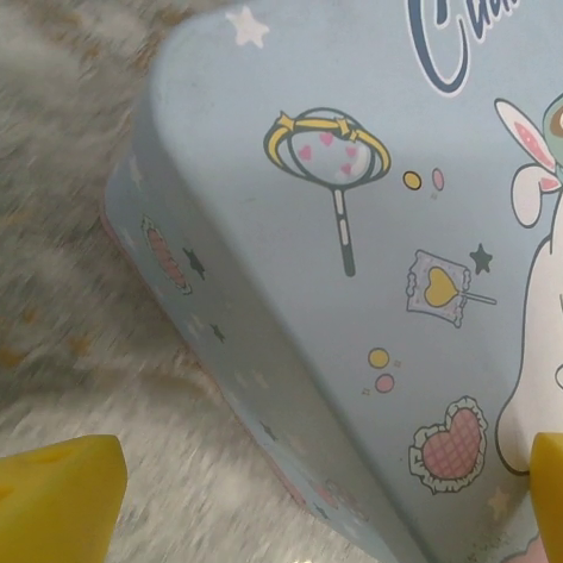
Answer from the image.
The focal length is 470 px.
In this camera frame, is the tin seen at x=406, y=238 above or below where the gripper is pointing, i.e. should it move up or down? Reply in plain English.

To aim directly at the tin seen at x=406, y=238, the end effector must shift, in its own camera frame, up.

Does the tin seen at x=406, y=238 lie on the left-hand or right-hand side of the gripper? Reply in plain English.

With respect to the fingers, the tin seen at x=406, y=238 is located on the right.

